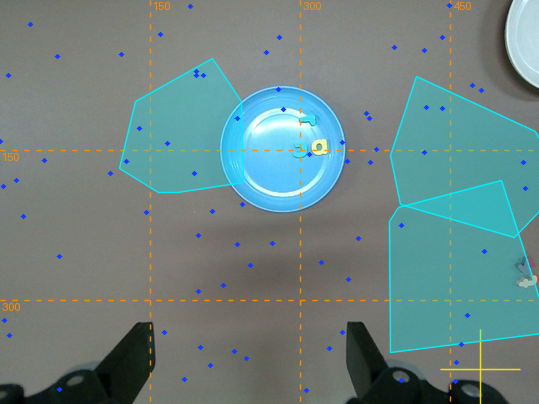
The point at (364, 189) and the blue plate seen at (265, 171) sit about 16.7cm from each other.
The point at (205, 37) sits 51.2cm from the camera.
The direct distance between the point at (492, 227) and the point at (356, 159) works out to 26.0cm.
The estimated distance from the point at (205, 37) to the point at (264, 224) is 31.5cm.
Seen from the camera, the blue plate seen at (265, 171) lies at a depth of 54.2cm.
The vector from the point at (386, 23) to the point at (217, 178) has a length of 36.1cm.
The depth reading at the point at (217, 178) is 55.2cm.
